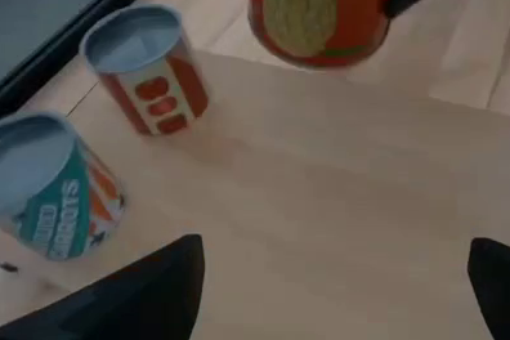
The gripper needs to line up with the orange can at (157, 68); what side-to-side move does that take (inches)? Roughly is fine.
For the orange can at (157, 68): 4 inches left.

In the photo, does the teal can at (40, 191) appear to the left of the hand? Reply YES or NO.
YES.

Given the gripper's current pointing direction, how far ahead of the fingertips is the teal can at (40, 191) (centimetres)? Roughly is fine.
Roughly 9 centimetres ahead of the tips.

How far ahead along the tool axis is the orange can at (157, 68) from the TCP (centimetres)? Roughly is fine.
Around 16 centimetres to go.

